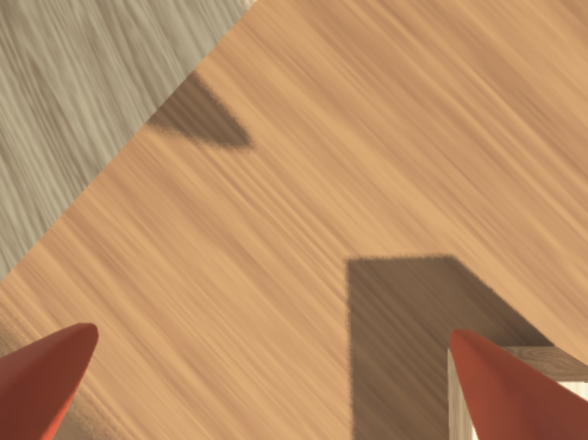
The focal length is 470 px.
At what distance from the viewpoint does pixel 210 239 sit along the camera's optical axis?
0.771ft

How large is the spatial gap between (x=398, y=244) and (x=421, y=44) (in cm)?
9.1

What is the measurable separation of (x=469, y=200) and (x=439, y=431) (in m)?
0.110

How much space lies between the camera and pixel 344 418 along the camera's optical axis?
22.5cm

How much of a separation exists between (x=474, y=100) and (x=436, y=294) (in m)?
0.089

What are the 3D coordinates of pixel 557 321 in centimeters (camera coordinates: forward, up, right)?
(21.2, -4.6, 11.9)

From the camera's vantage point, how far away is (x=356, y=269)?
0.225 m

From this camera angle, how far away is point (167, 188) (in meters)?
0.238

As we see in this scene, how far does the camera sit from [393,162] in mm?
223

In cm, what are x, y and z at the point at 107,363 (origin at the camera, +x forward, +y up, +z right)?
(24.2, -7.5, -9.8)

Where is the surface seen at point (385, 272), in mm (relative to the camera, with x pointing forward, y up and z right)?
(223, -25, 43)

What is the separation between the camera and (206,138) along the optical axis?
9.28 inches

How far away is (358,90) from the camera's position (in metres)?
0.226

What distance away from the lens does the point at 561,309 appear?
0.212 meters

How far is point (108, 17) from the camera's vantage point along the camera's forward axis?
3.464 feet
